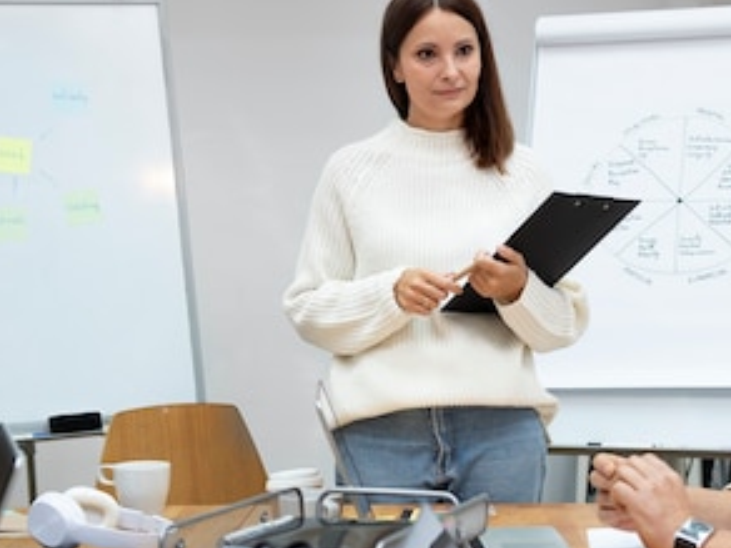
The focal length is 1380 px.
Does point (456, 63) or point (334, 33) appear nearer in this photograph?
point (456, 63)

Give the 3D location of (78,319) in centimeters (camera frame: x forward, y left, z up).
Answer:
(347, 70, -11)

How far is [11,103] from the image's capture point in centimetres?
348

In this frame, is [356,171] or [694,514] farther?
[356,171]

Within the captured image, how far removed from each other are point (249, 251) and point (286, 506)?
2.47 m

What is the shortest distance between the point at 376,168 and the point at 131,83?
3.60 feet

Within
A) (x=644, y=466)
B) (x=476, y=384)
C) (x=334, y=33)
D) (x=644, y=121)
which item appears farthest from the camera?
(x=334, y=33)

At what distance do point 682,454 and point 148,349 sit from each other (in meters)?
1.35

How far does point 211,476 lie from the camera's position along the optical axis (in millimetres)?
3120

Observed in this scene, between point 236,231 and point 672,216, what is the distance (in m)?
1.52

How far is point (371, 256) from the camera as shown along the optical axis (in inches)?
105

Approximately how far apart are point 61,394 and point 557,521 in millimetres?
1656

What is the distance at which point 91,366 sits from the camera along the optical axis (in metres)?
3.46

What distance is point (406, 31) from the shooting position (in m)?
2.68

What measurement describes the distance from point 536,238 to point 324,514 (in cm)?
70

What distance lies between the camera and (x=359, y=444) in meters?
2.64

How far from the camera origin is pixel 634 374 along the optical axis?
10.5ft

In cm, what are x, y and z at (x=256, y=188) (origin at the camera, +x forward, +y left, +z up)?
(428, 33, 26)

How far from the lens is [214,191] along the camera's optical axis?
14.0 ft

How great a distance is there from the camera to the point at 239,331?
4282 mm

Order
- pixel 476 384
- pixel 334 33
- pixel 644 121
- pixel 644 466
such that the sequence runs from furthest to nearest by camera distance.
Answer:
pixel 334 33
pixel 644 121
pixel 476 384
pixel 644 466

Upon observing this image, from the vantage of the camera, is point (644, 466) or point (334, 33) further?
point (334, 33)

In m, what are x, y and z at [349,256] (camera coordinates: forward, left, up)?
(2.73, 0.03, 0.03)
